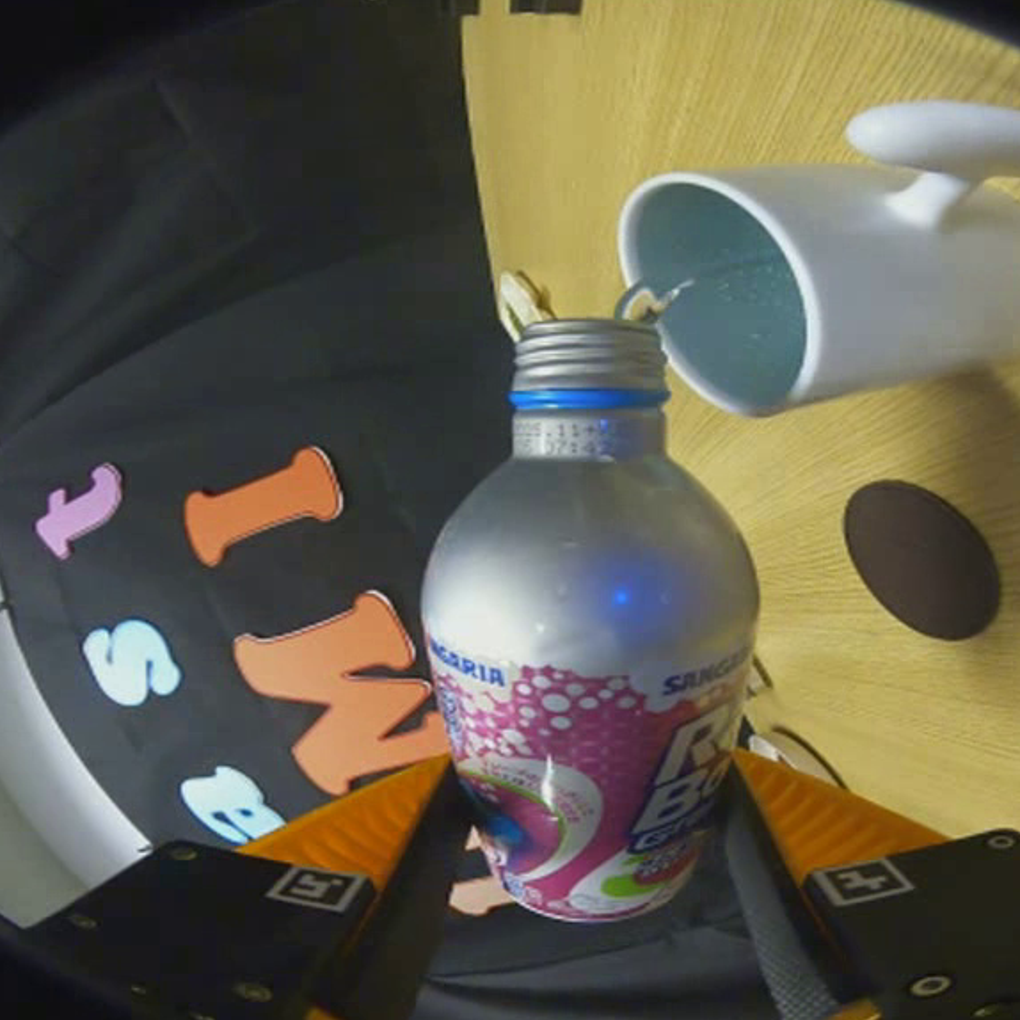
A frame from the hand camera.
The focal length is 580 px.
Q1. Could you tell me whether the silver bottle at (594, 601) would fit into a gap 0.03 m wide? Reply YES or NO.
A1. NO

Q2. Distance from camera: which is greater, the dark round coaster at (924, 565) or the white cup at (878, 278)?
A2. the dark round coaster

